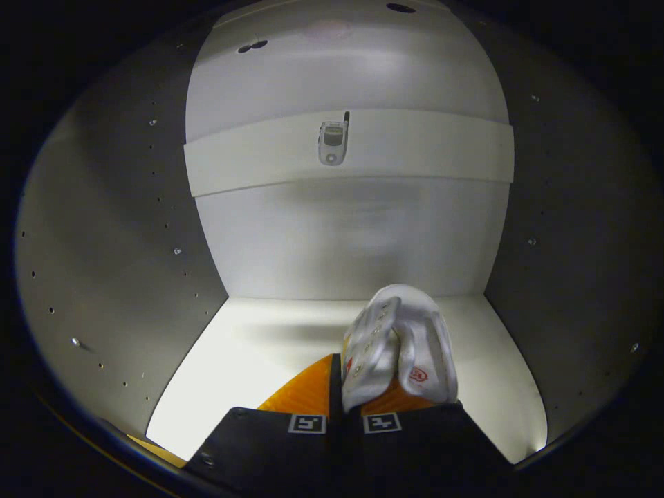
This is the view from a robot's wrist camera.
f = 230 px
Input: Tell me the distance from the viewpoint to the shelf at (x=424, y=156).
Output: The shelf at (x=424, y=156) sits about 0.174 metres away.
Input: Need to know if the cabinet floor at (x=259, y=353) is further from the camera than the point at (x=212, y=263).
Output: no
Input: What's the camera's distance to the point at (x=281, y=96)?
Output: 0.163 metres, roughly.
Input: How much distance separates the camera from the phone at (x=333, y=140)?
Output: Looks like 0.180 metres.
